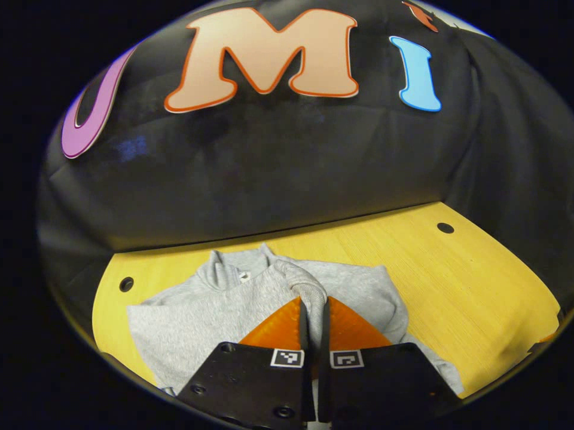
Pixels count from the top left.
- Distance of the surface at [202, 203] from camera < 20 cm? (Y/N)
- N
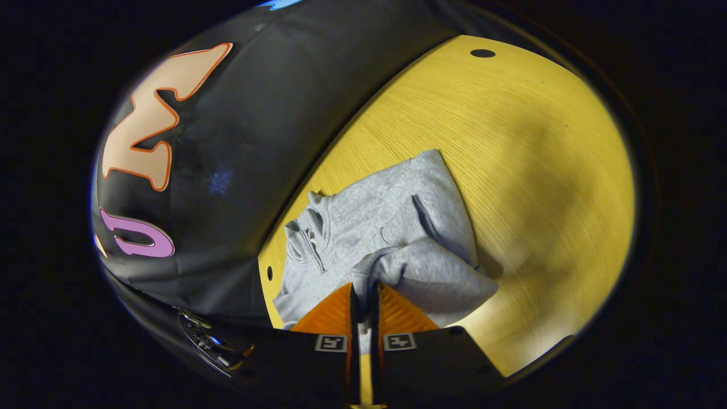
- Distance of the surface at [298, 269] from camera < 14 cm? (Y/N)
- N
